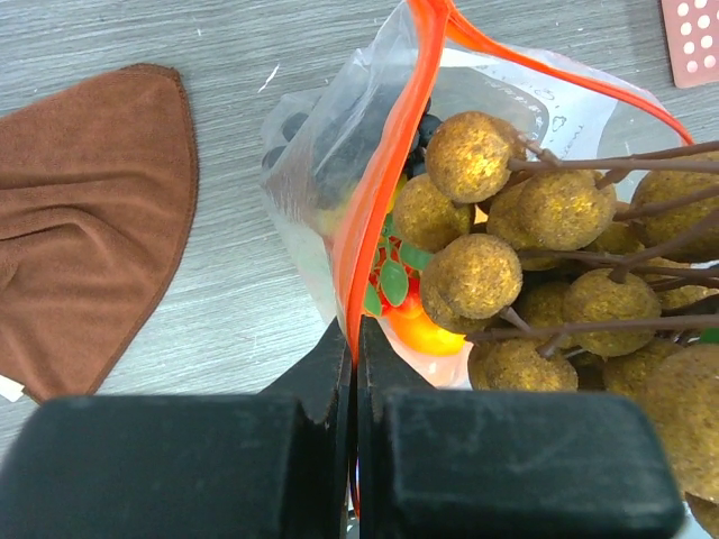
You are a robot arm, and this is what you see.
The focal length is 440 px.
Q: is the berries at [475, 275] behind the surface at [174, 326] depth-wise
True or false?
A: false
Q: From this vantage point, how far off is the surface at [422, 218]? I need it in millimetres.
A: 123mm
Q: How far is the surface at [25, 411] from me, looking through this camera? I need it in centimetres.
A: 33.3cm
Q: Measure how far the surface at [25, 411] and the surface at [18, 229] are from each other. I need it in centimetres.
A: 14.2cm
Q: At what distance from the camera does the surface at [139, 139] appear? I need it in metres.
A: 0.311m
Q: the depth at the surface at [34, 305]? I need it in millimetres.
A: 318mm
